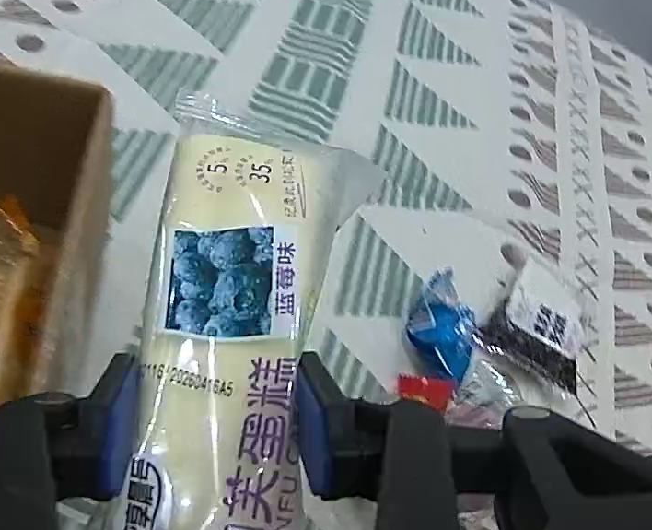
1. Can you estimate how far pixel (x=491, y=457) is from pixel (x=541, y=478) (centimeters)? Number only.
1.8
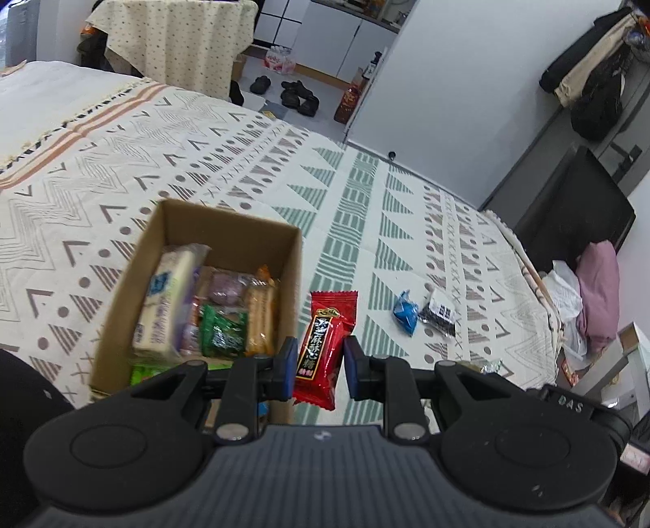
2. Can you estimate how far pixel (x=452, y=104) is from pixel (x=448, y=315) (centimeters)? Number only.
136.2
